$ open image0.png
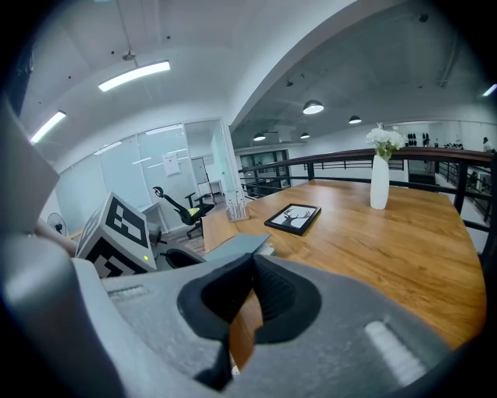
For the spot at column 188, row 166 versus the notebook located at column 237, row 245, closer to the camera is the notebook located at column 237, row 245.
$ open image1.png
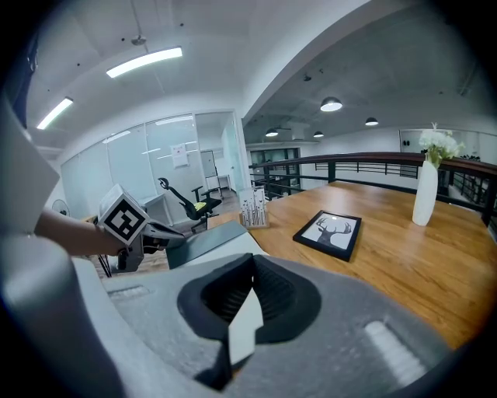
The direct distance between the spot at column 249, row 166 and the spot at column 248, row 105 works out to 1.5 metres.
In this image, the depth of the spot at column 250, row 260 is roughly 0.1 metres.
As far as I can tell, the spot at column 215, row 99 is 2.2 metres from the camera.
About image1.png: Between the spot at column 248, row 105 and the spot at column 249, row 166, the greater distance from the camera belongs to the spot at column 249, row 166.
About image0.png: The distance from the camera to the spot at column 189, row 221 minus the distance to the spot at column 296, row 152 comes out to -4.8 metres.
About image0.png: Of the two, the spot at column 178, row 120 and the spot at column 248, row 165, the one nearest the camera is the spot at column 178, row 120.
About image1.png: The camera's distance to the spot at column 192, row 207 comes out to 1.8 metres.
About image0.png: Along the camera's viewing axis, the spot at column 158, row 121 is 2.0 metres out.
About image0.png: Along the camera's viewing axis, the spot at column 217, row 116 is 2.5 metres out.
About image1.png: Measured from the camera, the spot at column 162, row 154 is 2.1 metres away.
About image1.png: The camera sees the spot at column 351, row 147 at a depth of 4.2 metres.
